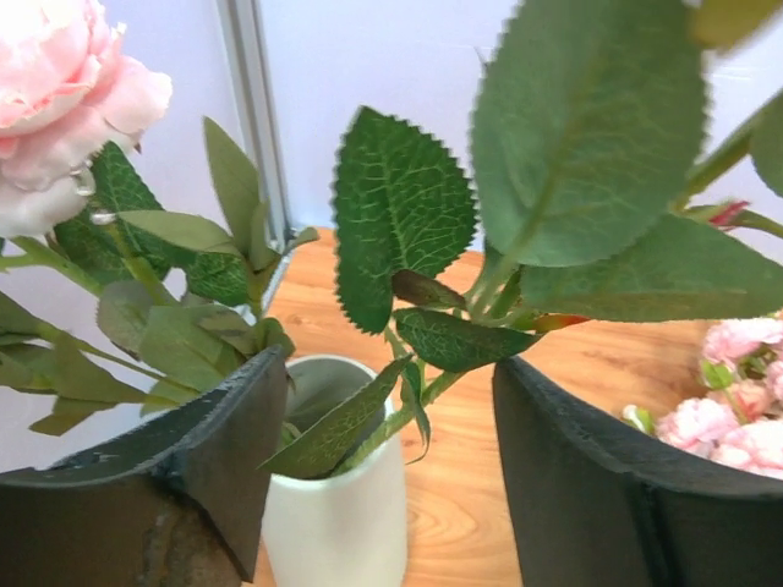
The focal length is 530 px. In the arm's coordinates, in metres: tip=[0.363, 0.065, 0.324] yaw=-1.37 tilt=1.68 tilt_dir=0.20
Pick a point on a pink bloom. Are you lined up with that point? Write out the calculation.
Pink bloom: at (768, 449)
Spot straight below the gripper: below the picture
Gap right in the picture ≈ 0.271 m
Gap up in the picture ≈ 0.094 m
Picture right, in the arm's axes = (cos(yaw), sin(yaw)) = (cos(-1.37), sin(-1.37)) = (0.199, -0.980)
Picture up, in the arm's axes = (-sin(yaw), cos(yaw)) = (0.980, 0.199)
Move = gap right * picture right + gap up * picture up = 0.271 * (0.199, -0.980) + 0.094 * (0.980, 0.199) = (0.146, -0.247) m
New position = tip + move = (0.363, 0.065) + (0.146, -0.247) = (0.509, -0.182) m
Length of the move = sqrt(0.146^2 + (-0.247)^2) = 0.287 m
Lined up (within 0.02 m)? 0.287 >= 0.02, so no
